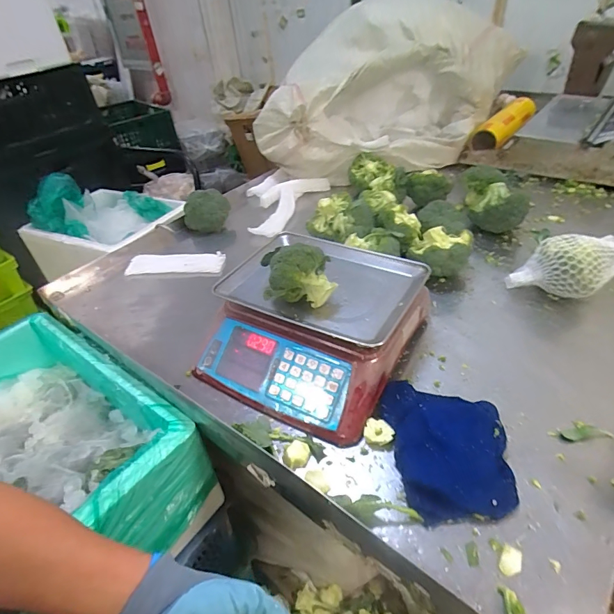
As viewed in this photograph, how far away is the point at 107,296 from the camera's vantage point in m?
0.95

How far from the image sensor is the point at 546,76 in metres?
1.78

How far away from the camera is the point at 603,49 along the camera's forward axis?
147.5 cm

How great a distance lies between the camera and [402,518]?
50.1 cm

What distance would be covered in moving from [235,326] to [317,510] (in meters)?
0.32

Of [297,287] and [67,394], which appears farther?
[67,394]

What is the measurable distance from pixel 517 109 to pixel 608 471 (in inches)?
49.54

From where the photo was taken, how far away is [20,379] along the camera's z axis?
89.8cm

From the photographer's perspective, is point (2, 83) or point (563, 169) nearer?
point (563, 169)

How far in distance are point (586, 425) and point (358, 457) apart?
32.1 centimetres

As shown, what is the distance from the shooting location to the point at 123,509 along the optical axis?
590 millimetres

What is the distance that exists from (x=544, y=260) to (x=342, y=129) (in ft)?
2.71

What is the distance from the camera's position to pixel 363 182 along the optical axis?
3.868ft

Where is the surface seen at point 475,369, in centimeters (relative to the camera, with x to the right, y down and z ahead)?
(28.0, 10.3, 67.5)

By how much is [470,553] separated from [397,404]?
204 mm

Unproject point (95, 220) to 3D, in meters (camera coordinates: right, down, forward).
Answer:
(-0.847, -0.347, 1.629)

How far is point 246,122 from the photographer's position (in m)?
2.48

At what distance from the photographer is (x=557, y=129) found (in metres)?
1.50

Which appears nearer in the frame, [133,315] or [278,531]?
[133,315]

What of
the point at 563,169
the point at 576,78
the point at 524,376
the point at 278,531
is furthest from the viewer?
the point at 576,78

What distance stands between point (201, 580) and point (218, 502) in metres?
0.45

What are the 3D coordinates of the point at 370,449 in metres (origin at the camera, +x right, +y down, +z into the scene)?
(0.090, 0.203, 0.579)

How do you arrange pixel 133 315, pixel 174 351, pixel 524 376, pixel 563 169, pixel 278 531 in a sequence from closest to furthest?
pixel 524 376 → pixel 174 351 → pixel 133 315 → pixel 278 531 → pixel 563 169
